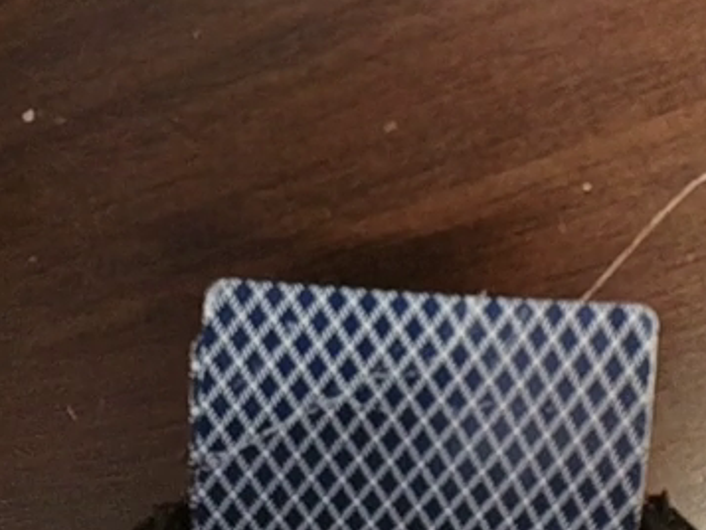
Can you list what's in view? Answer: A patterned playing card, a dark wooden surface, a thin pale strand, some specks and dark bits at the bottom edge
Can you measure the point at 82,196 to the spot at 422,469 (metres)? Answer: 0.077 m.
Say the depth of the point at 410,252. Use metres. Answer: 0.103 m.
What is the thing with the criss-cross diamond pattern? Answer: It looks like a playing card, or a stack of them, seen from the back.
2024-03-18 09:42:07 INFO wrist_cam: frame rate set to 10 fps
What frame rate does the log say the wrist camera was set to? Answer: The log says it was set to 10 fps.
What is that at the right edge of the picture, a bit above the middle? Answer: It's a thin, pale strand, like a hair or a thread.
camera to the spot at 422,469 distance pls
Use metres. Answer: 0.078 m.
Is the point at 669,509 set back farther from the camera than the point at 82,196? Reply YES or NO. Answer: NO.
